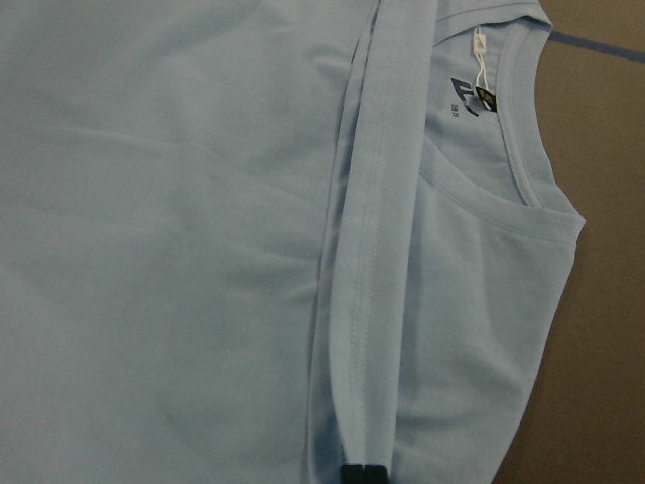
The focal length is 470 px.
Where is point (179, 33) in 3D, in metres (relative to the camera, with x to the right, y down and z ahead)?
(-0.096, -0.137, 0.309)

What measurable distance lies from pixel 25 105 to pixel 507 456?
31.7 centimetres

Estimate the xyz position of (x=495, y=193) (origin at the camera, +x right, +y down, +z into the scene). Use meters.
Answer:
(0.096, -0.026, 0.260)

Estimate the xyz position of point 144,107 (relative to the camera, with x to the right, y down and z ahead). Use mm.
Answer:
(-107, -79, 278)

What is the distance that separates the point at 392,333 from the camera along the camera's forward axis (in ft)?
0.689

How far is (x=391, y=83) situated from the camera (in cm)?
29.5

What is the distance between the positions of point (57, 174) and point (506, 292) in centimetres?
24.5

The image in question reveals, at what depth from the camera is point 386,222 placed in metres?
0.239

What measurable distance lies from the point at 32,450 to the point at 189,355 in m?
0.071

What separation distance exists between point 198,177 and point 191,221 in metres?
0.028

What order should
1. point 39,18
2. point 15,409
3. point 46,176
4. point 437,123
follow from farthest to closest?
point 39,18 > point 437,123 > point 46,176 > point 15,409

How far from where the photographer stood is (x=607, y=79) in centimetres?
30.8

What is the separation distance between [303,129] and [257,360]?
0.138 meters

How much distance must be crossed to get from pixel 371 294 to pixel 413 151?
3.81 inches

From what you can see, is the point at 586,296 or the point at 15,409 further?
the point at 586,296

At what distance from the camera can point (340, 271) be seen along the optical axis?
22.3cm

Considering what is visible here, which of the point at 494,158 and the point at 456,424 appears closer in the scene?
the point at 456,424

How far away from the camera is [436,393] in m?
0.208

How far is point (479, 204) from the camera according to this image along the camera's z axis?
0.840 feet

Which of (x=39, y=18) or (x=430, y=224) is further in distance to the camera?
(x=39, y=18)

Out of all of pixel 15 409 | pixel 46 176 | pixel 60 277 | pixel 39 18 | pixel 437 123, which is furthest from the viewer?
pixel 39 18

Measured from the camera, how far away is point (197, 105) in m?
0.281

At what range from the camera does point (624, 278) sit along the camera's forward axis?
0.784ft
